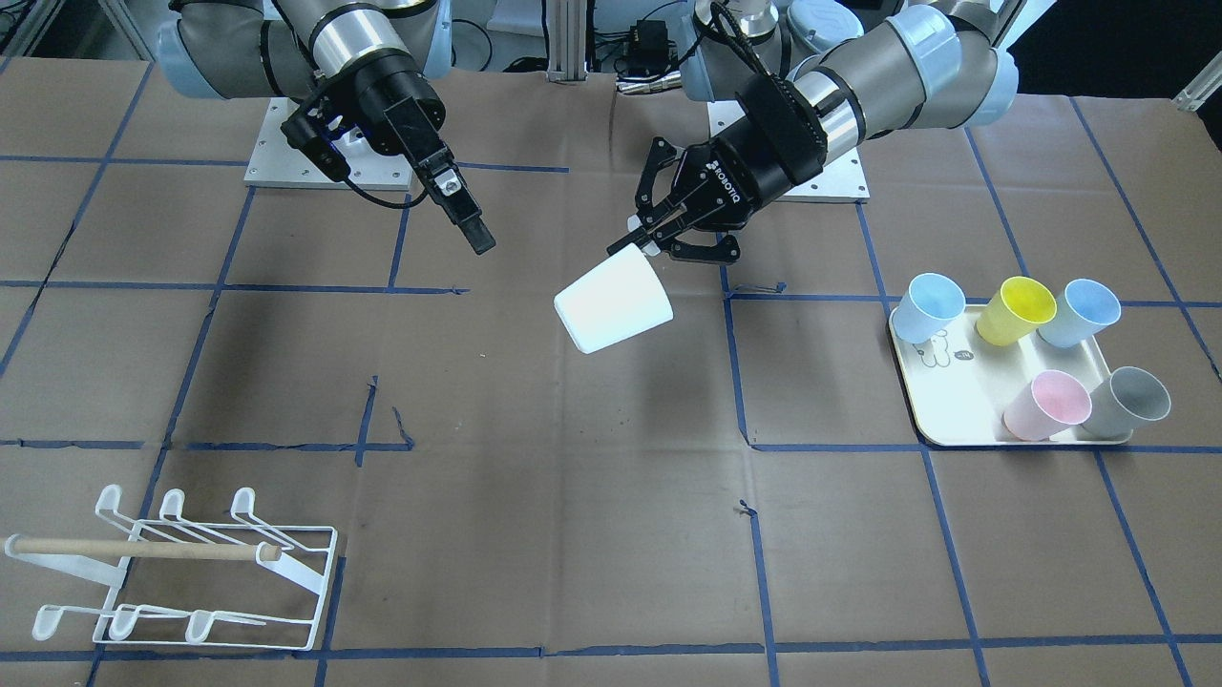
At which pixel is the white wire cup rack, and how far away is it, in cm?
(282, 602), 74.5 cm
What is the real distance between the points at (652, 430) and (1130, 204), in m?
0.916
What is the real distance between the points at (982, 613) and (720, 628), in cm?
30.9
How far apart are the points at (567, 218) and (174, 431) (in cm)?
60.7
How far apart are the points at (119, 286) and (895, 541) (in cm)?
110.1
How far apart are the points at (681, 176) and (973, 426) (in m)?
0.595
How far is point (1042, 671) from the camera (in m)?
0.750
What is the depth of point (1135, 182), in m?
1.147
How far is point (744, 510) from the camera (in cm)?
82.4
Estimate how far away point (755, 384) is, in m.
0.912
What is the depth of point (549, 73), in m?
1.186
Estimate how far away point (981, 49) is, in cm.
64.7
